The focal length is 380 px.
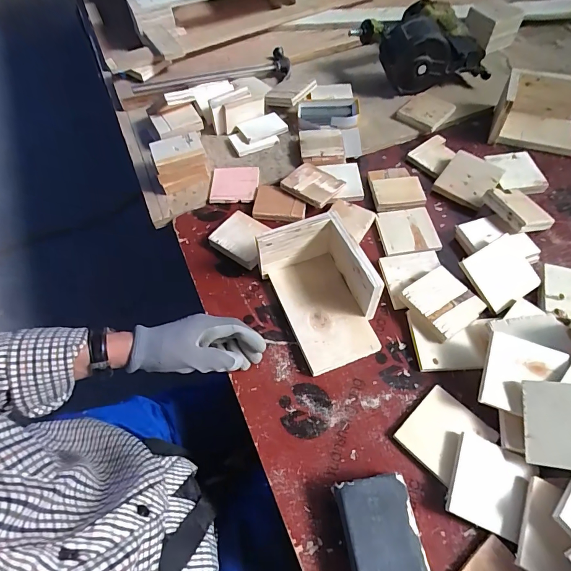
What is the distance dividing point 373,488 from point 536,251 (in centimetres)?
43.5

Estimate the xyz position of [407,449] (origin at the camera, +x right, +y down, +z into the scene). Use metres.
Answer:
(0.147, 0.198, 0.456)

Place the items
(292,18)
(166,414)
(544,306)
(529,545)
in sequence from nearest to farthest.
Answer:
(529,545) → (544,306) → (166,414) → (292,18)

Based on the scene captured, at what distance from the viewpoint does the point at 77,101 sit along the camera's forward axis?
54.92 inches

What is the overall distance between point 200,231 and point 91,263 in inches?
35.24

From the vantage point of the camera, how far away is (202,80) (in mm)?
768

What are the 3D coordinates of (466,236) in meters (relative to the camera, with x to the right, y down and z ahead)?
(0.288, -0.078, 0.603)

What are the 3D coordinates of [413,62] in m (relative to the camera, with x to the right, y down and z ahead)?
(0.260, -0.454, 0.769)

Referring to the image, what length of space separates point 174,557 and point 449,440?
0.33 meters

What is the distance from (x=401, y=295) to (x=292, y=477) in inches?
11.18

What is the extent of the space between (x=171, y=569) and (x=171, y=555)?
0.040 ft

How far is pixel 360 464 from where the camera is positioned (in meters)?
0.46

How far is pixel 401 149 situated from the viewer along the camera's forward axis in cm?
74.5

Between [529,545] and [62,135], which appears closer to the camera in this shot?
[529,545]

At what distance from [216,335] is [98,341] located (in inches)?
5.34

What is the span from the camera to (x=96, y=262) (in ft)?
4.44

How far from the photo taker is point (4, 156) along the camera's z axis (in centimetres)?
159.7

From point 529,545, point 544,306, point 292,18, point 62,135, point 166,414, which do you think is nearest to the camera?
point 529,545

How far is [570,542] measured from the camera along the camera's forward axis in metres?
0.37

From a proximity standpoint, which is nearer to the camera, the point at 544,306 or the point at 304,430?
the point at 304,430

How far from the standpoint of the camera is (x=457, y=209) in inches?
25.81

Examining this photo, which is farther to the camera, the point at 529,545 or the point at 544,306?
the point at 544,306

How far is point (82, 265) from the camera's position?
4.398ft
